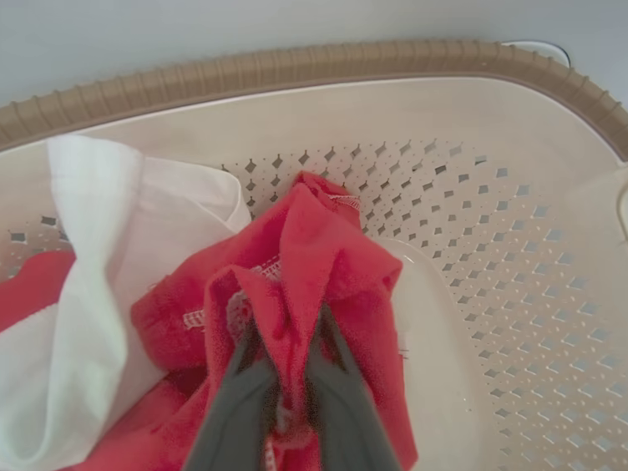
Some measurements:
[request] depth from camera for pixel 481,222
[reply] 18.7 centimetres.
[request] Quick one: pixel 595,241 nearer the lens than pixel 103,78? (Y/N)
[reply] N.
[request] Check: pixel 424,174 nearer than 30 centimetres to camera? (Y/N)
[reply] Y.
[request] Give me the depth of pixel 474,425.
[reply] 22.0 centimetres.
